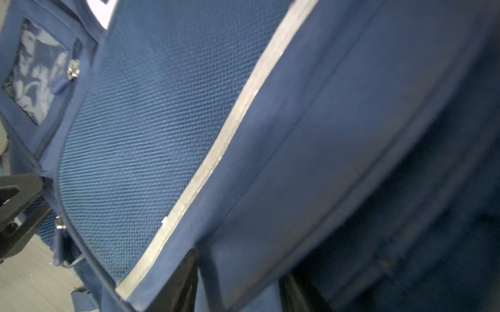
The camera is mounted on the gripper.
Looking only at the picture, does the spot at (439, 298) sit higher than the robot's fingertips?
no
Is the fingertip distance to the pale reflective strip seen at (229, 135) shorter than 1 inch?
no
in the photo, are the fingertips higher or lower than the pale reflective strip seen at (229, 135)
lower
